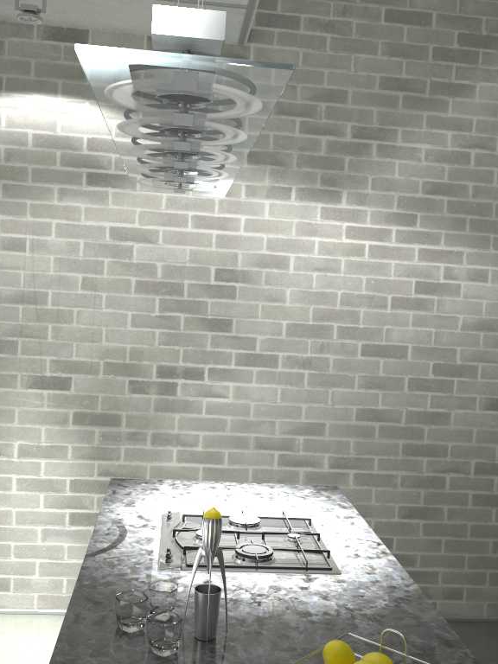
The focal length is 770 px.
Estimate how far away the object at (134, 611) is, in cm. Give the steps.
Endpoints: (131, 589), (131, 633)
Actual size ≈ 9.7 cm
Size in the image = 633 - 589 = 44 px
Distance from the camera = focal length × actual size / size in the image = 770 × 9.7 / 44 = 169.7 cm
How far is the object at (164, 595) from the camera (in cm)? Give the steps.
Endpoints: (163, 580), (163, 611)
Actual size ≈ 7.2 cm
Size in the image = 611 - 580 = 31 px
Distance from the camera = focal length × actual size / size in the image = 770 × 7.2 / 31 = 178.8 cm
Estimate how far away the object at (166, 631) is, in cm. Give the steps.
Endpoints: (164, 611), (164, 656)
Actual size ≈ 9.5 cm
Size in the image = 656 - 611 = 45 px
Distance from the camera = focal length × actual size / size in the image = 770 × 9.5 / 45 = 162.6 cm
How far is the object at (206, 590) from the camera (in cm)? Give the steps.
Endpoints: (220, 513), (196, 639)
Actual size ≈ 28.0 cm
Size in the image = √((220 - 196)² + (639 - 513)²) = 128 px
Distance from the camera = focal length × actual size / size in the image = 770 × 28.0 / 128 = 168.4 cm
